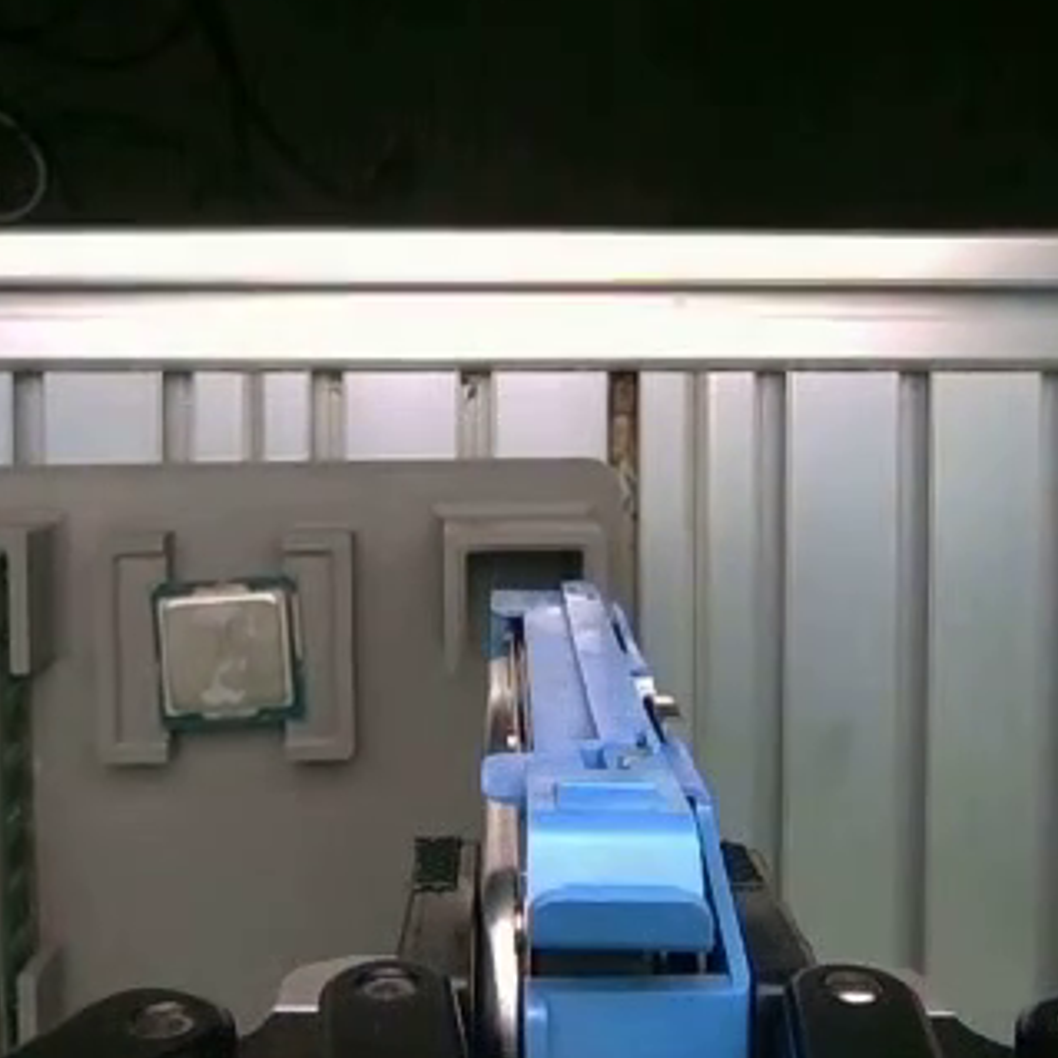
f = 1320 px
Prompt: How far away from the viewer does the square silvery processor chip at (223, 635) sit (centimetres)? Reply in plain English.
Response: Relative to the camera, the square silvery processor chip at (223, 635) sits at a depth of 33.2 cm.

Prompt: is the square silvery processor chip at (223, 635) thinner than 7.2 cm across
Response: Yes.

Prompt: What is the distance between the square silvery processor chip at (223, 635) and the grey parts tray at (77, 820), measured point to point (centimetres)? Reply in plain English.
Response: The real-world distance between the square silvery processor chip at (223, 635) and the grey parts tray at (77, 820) is approximately 6.7 cm.

